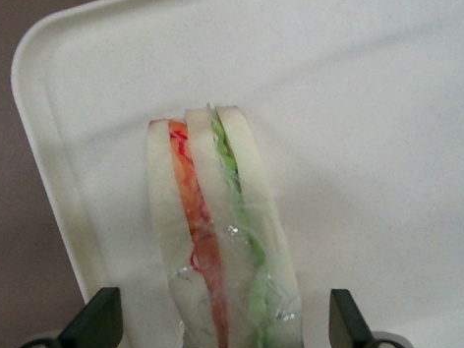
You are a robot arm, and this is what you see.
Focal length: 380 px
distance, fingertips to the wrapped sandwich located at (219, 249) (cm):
2.8
